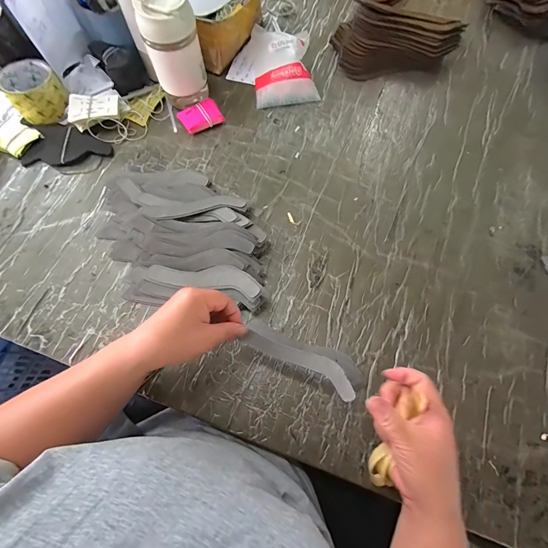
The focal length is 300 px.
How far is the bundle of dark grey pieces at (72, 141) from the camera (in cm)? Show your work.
Opposite edges: (26, 150), (114, 153)
Actual size ≈ 15.4 cm
Size in pixels = √((114 - 26)² + (153 - 150)²) = 88 px
Depth = focal length × actual size / size in pixels = 300 × 15.4 / 88 = 52.5 cm
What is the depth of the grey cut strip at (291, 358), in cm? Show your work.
Opposite edges: (248, 329), (355, 391)
Actual size ≈ 13.9 cm
Size in pixels = √((355 - 248)² + (391 - 329)²) = 124 px
Depth = focal length × actual size / size in pixels = 300 × 13.9 / 124 = 33.6 cm
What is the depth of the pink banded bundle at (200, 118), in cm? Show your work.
Opposite edges: (182, 125), (218, 107)
Actual size ≈ 7.2 cm
Size in pixels = √((218 - 182)² + (125 - 107)²) = 40 px
Depth = focal length × actual size / size in pixels = 300 × 7.2 / 40 = 54.0 cm
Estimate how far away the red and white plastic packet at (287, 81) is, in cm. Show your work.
Opposite edges: (256, 101), (319, 93)
Actual size ≈ 12.0 cm
Size in pixels = √((319 - 256)² + (101 - 93)²) = 64 px
Depth = focal length × actual size / size in pixels = 300 × 12.0 / 64 = 56.2 cm
